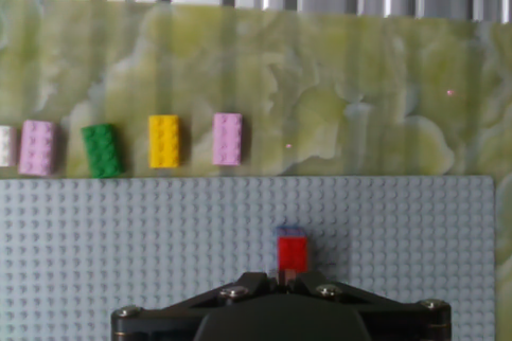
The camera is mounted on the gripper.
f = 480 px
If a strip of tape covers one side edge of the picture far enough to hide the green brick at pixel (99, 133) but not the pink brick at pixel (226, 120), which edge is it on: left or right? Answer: Left.
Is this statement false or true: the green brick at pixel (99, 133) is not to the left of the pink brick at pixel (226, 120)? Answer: False.
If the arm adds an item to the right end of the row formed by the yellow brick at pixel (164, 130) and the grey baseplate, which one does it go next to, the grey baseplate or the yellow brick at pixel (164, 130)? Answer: The yellow brick.
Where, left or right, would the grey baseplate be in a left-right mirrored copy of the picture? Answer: Right.
